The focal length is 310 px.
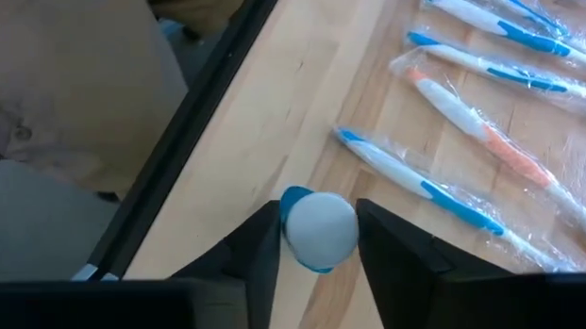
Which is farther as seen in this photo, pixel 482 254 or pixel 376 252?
pixel 482 254

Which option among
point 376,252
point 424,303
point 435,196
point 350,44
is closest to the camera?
point 424,303

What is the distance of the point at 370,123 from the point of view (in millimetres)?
199

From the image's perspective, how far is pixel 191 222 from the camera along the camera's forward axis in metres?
0.173

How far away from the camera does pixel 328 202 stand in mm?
93

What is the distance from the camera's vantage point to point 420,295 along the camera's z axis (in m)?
0.065

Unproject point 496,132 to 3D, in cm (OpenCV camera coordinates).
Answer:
(13.9, -2.2, 20.8)

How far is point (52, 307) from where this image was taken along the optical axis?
0.112 ft

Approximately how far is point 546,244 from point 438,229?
74mm

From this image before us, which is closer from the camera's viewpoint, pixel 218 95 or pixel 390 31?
pixel 218 95

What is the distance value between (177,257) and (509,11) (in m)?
0.291

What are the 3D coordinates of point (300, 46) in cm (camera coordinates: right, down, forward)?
(0.5, -7.9, 20.6)

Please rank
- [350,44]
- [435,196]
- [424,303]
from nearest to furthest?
[424,303] < [435,196] < [350,44]

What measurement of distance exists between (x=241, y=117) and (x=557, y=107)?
225mm

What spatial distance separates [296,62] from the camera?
0.203m

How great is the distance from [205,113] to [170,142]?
0.088 ft

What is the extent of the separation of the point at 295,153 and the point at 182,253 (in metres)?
0.086

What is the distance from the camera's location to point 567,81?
0.224m

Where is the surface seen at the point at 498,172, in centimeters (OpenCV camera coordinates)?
(13.7, 0.5, 20.2)

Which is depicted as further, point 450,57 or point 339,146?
point 450,57

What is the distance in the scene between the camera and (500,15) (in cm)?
23.0

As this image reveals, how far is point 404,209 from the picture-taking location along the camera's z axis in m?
0.189

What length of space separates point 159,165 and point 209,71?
0.216 ft
